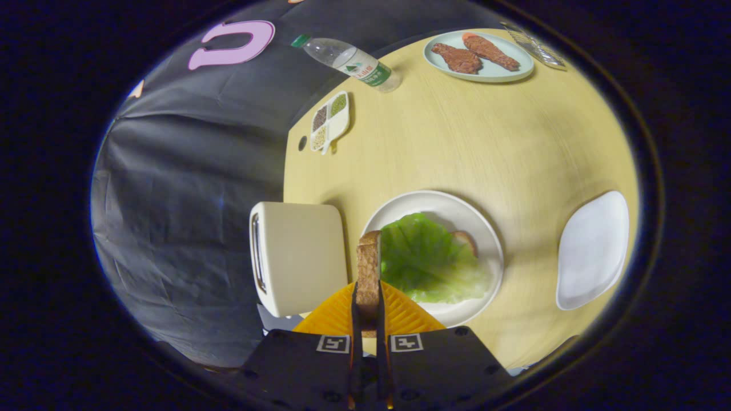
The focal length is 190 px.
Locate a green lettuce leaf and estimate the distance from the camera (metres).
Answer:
(425,262), 0.199 metres

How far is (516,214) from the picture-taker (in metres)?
0.164

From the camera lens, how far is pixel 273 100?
1.698 feet

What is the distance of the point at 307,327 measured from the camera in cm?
7.9

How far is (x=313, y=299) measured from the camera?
27.7 cm

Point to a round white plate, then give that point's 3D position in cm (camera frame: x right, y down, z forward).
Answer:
[491, 239], at (13.2, 3.3, 17.2)

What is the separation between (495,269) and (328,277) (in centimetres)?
26.4

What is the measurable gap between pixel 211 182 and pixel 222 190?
0.067 metres

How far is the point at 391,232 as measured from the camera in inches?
8.56

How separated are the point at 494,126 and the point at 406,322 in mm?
261

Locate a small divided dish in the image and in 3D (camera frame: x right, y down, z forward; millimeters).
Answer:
(330, 121), at (-97, -257, 400)

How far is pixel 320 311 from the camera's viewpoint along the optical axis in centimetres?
9.7

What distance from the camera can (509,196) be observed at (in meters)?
0.170

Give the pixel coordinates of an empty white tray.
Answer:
(594,248)

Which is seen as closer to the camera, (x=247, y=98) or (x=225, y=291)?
(x=247, y=98)

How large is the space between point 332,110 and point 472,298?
521 millimetres

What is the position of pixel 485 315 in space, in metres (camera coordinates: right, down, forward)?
(0.145, 0.148, 0.169)

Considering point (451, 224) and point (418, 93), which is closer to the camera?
point (451, 224)

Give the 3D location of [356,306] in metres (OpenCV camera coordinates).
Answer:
(-0.009, 0.070, 0.108)

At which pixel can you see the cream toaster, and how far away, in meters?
(300,257), 0.276 meters

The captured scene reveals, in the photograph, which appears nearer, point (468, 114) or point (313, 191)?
point (468, 114)

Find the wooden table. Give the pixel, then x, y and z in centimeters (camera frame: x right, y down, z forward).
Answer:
(457, 137), at (11.9, -11.9, 21.7)

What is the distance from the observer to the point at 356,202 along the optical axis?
343 millimetres
